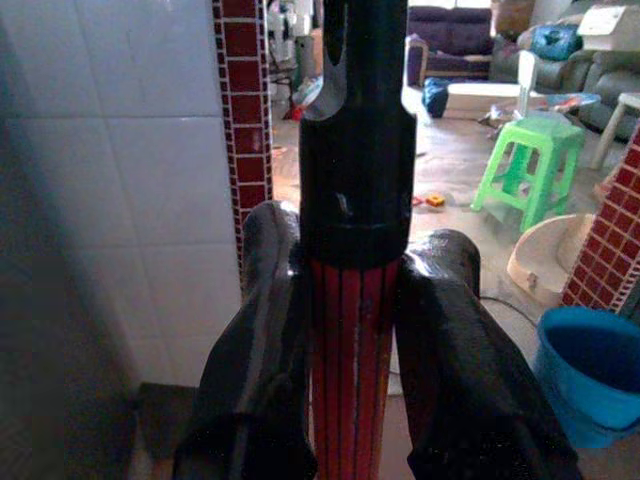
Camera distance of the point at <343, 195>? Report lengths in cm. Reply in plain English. Depth: 7.1 centimeters.
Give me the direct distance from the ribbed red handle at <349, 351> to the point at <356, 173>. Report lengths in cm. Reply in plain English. Looks like 4.2 centimeters.
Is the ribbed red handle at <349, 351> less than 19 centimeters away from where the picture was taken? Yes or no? Yes
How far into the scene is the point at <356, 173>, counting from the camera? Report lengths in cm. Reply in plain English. 6.9 centimeters.
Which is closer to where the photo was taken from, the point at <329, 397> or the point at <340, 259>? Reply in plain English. Closer: the point at <340, 259>
